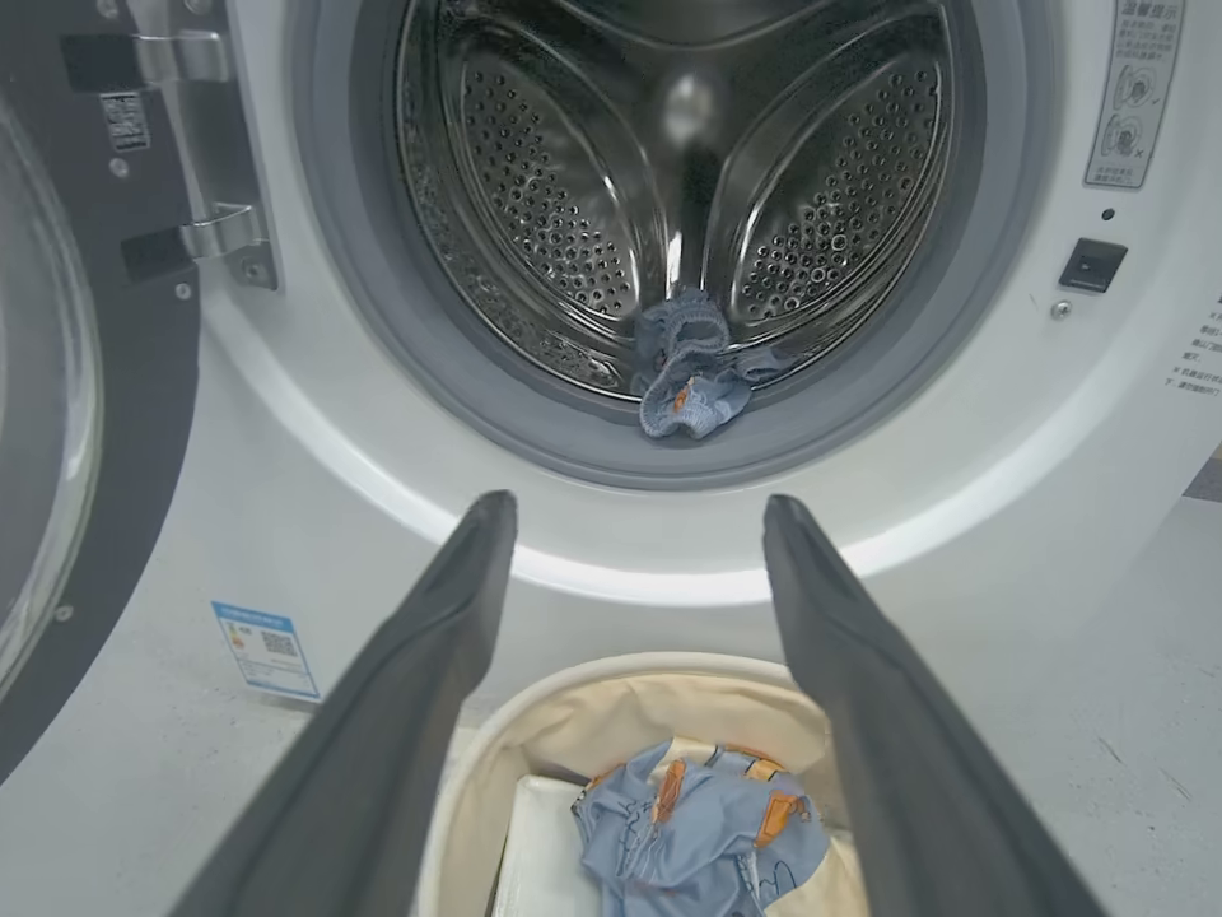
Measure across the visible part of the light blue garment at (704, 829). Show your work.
Physical size ~ 15.9 cm
Edge pixels: (579, 829), (822, 829)
Apparent size = 822 - 579 = 243 px
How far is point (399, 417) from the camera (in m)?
0.397
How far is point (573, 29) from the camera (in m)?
0.601
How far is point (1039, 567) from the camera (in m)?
0.380
